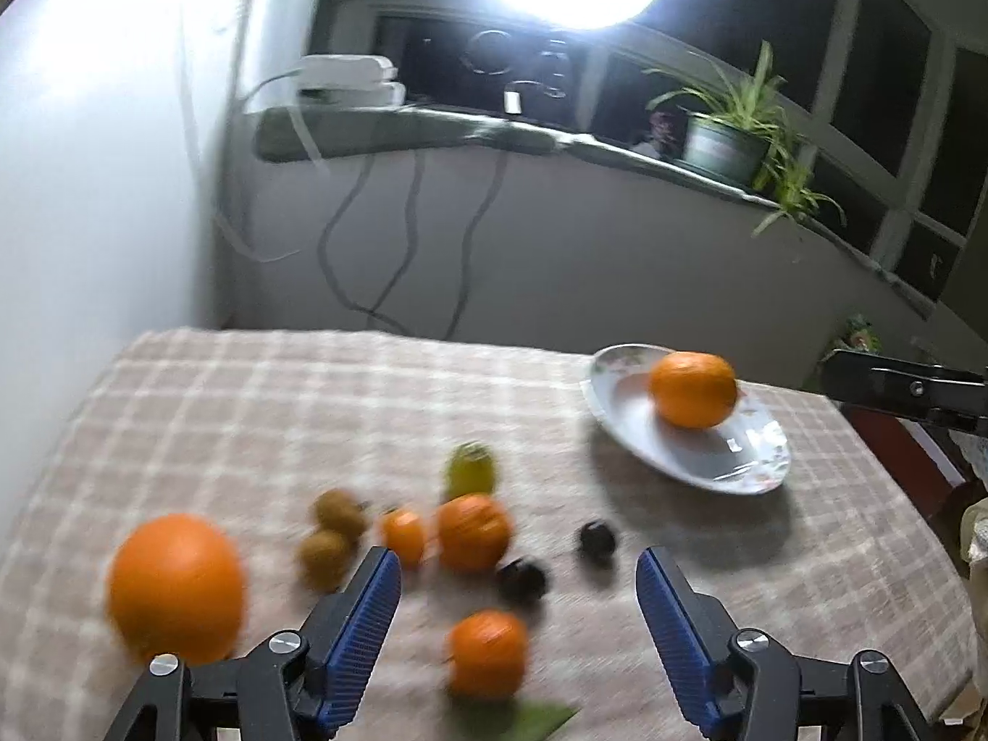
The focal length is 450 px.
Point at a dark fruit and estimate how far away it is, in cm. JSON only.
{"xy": [521, 582], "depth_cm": 20.3}
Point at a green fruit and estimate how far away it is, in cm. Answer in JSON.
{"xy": [473, 464], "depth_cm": 24.3}
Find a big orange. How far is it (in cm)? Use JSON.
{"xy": [690, 386], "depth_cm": 30.9}
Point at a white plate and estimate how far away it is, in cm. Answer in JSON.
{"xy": [742, 455], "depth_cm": 33.1}
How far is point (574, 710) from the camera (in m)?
0.153
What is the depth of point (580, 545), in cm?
24.1
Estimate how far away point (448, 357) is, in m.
0.368
